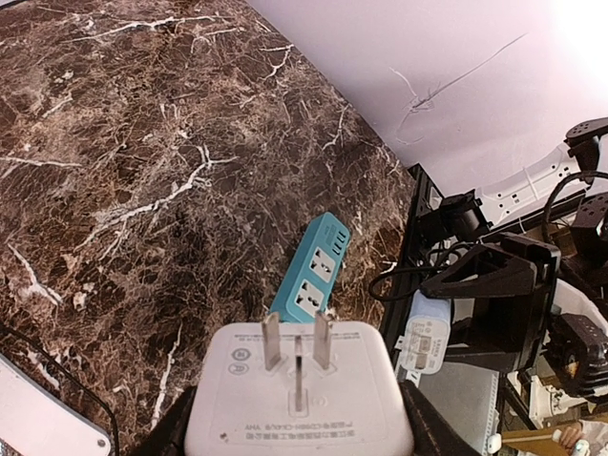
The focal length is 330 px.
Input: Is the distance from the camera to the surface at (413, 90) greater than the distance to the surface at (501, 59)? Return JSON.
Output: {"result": true}
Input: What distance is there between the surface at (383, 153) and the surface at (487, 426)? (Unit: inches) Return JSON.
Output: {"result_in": 27.0}
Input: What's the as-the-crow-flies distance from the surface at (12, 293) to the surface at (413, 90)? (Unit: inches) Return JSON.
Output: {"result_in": 30.2}
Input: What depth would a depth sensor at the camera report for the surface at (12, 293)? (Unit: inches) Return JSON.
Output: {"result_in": 7.5}
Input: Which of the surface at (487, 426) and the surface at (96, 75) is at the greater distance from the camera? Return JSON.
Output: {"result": "surface at (487, 426)"}
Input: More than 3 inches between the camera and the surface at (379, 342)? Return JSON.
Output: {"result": true}
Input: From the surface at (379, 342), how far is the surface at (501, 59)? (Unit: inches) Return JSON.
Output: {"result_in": 27.7}
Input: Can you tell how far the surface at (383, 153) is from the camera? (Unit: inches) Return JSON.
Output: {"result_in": 26.3}
